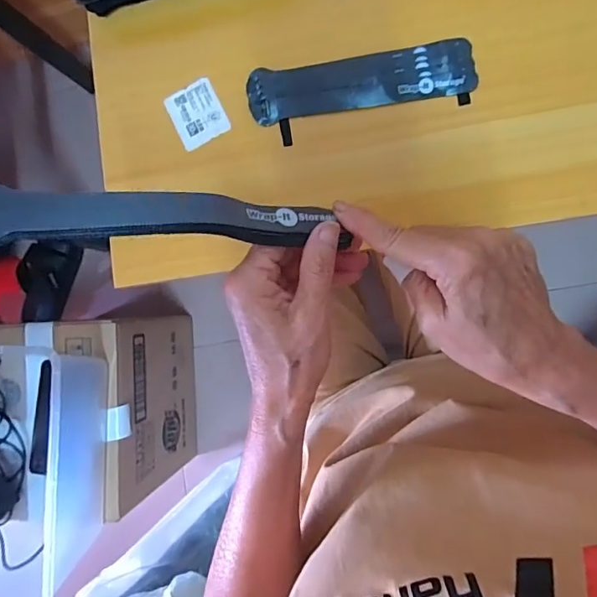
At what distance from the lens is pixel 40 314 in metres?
1.021

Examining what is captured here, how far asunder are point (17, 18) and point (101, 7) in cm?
45.8

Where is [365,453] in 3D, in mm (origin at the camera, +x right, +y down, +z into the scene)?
(50, 114, 359)

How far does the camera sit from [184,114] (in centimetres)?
44.5

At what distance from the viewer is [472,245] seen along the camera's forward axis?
0.777ft

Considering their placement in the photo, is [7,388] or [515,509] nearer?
[515,509]

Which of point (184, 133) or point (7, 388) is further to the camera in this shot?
point (7, 388)

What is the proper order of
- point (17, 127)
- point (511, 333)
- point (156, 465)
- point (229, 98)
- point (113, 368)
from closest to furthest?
point (511, 333) < point (229, 98) < point (113, 368) < point (156, 465) < point (17, 127)

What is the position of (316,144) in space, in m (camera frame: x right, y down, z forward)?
(0.017, -0.143, 0.426)

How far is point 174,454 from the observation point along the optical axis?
0.873 meters

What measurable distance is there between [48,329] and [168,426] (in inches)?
10.70

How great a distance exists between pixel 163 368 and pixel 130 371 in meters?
0.111

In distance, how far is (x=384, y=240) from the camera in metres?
0.258

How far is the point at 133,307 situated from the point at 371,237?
0.951 m

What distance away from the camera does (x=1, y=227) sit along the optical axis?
0.209 meters

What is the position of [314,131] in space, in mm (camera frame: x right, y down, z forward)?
(15, -155, 425)

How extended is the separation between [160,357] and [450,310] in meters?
0.674

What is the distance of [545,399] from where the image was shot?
251mm

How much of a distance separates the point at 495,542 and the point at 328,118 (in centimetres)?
34.6

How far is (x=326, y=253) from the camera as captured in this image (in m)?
0.260

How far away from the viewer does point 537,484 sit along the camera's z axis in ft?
0.858

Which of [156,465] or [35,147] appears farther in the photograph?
[35,147]

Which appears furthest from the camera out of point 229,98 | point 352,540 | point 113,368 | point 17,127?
point 17,127
